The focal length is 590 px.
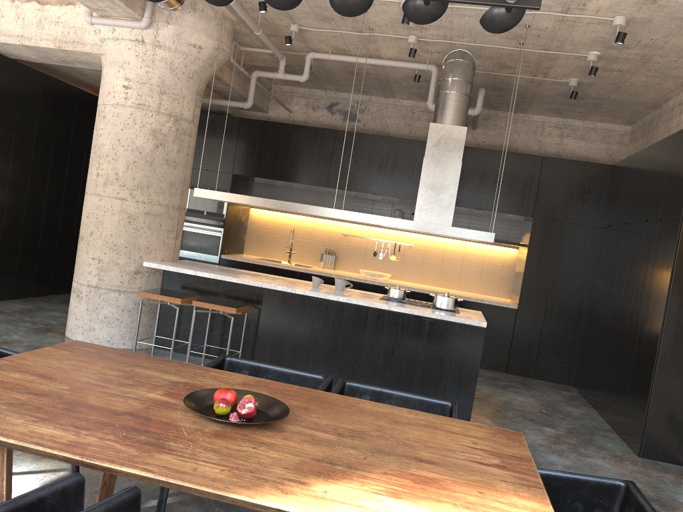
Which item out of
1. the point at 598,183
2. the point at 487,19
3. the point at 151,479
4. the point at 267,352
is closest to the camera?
the point at 151,479

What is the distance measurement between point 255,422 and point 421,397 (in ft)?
4.04

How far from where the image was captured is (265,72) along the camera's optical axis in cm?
742

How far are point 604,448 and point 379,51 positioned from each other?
16.3ft

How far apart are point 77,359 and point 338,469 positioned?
1.55 m

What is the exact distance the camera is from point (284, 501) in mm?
1752

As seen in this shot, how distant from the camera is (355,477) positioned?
6.60ft

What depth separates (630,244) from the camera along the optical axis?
21.4 feet

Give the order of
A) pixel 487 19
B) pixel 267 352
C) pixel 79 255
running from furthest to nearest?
pixel 79 255
pixel 267 352
pixel 487 19

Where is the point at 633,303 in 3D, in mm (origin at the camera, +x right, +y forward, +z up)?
(3010, 6101, -485)

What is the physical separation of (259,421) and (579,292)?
6.61m

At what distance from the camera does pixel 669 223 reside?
544 cm

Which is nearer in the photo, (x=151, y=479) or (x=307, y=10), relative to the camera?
(x=151, y=479)

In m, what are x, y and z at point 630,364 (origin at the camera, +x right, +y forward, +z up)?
(2.87, 5.87, -1.08)

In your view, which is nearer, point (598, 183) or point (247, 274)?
point (247, 274)

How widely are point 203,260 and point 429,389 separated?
457 cm

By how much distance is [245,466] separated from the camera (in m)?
1.96

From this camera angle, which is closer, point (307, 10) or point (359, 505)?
point (359, 505)

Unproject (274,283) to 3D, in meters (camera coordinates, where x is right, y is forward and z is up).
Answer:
(-0.68, 5.98, -0.28)

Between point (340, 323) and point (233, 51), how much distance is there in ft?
13.3

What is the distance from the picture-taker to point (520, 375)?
26.6 feet

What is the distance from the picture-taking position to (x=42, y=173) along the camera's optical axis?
8012mm

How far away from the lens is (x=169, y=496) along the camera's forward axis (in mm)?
3228
